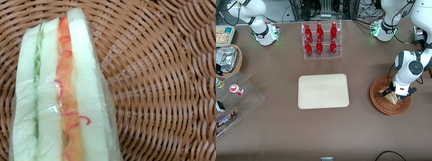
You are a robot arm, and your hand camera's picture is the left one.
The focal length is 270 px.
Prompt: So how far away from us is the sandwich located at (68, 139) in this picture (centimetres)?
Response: approximately 12.9cm

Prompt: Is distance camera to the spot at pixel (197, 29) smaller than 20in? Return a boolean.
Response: true

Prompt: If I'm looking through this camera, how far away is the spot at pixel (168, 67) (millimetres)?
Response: approximately 214mm

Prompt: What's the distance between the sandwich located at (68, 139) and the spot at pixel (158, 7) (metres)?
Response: approximately 0.131m

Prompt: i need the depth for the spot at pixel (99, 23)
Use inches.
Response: approximately 8.2in

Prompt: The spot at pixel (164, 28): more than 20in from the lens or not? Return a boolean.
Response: false

